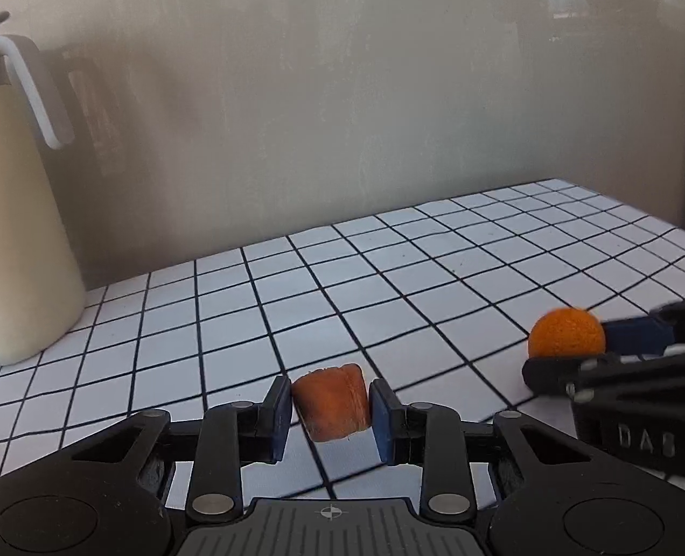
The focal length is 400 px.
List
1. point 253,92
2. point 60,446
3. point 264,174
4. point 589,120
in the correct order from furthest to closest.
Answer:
point 589,120
point 264,174
point 253,92
point 60,446

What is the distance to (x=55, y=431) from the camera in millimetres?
185

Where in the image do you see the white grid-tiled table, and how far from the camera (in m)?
[439,264], 0.318 m

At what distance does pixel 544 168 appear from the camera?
0.522m

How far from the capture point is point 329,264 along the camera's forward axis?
1.106ft

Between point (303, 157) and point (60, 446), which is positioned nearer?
point (60, 446)

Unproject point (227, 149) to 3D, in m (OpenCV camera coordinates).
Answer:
(-0.115, -0.130, 0.382)

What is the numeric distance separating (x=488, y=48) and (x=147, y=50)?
394mm

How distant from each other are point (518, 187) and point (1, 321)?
1.872 feet

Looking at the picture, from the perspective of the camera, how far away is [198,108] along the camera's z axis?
0.356m

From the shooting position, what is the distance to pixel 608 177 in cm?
57.7

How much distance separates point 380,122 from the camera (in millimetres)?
422

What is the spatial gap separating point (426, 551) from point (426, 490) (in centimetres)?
1.7

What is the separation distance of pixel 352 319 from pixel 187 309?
0.132 metres

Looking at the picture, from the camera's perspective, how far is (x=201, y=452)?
0.074 m

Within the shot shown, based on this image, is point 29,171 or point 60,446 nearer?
point 60,446

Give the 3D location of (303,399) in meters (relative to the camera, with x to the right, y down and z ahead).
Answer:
(-0.014, 0.043, 0.139)

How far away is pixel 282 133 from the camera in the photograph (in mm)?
394

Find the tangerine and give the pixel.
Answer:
[566,333]
